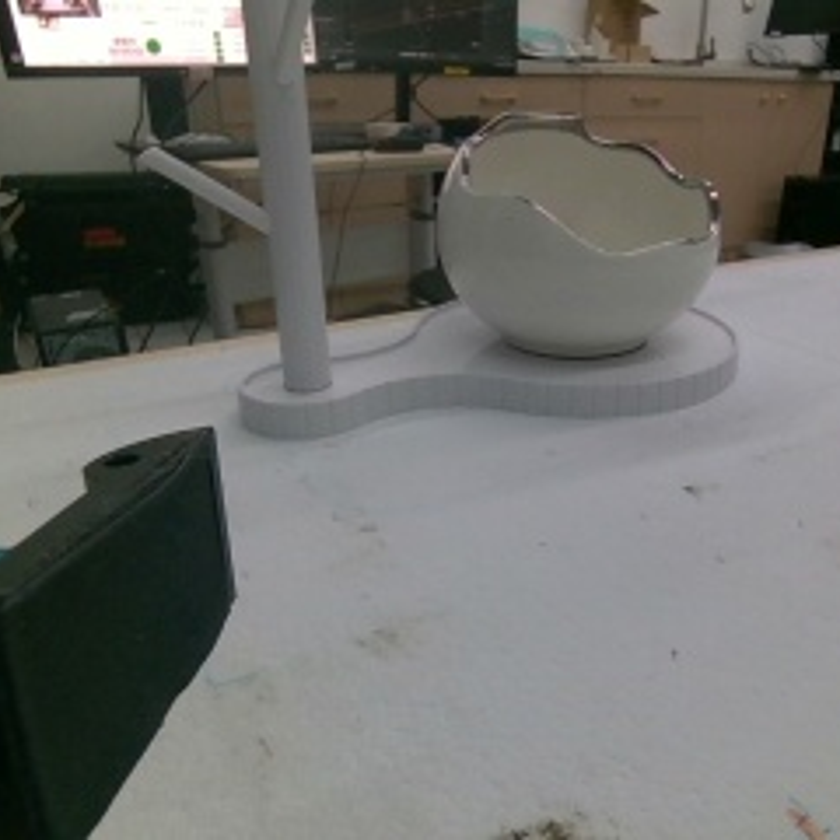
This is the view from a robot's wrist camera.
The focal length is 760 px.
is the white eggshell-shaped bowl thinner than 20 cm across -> yes
